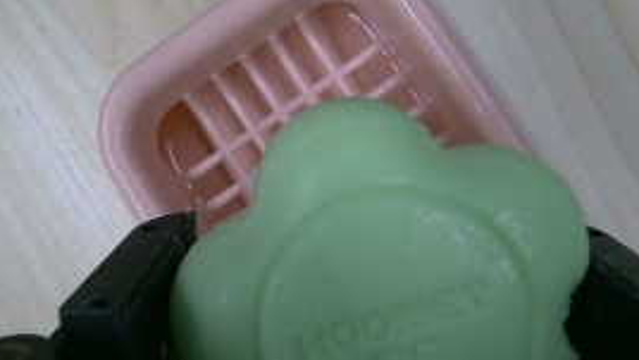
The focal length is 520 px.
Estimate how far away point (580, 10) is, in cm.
14.9
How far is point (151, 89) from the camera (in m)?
0.123
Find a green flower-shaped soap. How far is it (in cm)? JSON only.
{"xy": [385, 325], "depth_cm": 6.8}
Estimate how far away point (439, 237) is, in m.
0.067
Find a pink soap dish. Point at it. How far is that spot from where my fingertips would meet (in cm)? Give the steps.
Where the fingertips would meet: pixel (352, 237), depth ≈ 11.2 cm
Pink soap dish: pixel (165, 110), depth ≈ 12.7 cm
Forward = object depth - fingertip depth = 12.7 - 11.2 = 1.5 cm
Right of the fingertips ≈ -4.5 cm
Down from the fingertips ≈ -3.0 cm
Total distance = sqrt(forward^2 + right^2 + down^2) = sqrt(1.5^2 + (-4.5)^2 + (-3.0)^2) = 5.6 cm
